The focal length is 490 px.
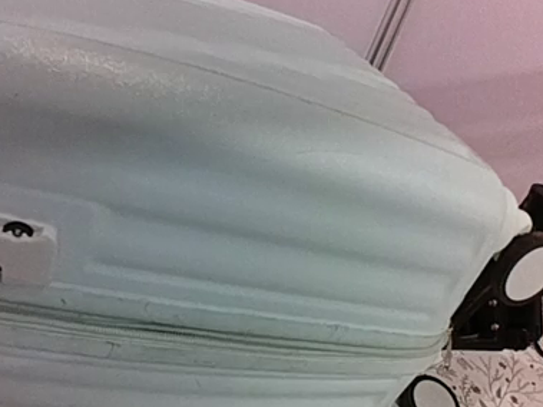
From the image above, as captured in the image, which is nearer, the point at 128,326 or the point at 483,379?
the point at 128,326

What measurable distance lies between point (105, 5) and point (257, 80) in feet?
0.39

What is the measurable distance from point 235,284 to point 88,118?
0.345ft

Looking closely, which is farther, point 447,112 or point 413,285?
point 447,112

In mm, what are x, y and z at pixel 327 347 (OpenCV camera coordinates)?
(32, 81, 266)

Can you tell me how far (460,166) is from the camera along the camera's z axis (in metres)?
0.25

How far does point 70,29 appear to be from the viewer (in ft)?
0.62

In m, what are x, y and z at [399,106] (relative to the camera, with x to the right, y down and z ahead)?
(0.080, -0.062, 0.298)

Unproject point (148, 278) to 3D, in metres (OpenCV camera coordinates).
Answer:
(-0.056, 0.034, 0.216)

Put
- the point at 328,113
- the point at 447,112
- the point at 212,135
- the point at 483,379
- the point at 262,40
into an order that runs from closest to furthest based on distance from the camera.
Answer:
1. the point at 212,135
2. the point at 328,113
3. the point at 262,40
4. the point at 483,379
5. the point at 447,112

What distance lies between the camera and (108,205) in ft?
0.63

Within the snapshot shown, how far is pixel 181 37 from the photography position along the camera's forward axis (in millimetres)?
243

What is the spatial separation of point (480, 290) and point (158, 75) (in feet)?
0.81

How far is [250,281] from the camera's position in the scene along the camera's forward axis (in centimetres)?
23.3

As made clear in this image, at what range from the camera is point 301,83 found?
9.67 inches

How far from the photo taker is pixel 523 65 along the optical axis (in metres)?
0.76

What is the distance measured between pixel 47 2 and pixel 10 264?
0.14 meters

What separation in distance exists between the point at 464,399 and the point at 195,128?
0.41m

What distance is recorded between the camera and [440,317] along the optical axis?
0.931 feet

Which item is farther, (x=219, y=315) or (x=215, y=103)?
(x=219, y=315)

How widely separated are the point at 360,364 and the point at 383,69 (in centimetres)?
78.6

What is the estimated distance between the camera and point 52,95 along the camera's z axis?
166 mm

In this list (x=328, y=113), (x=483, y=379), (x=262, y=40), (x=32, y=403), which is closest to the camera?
(x=328, y=113)
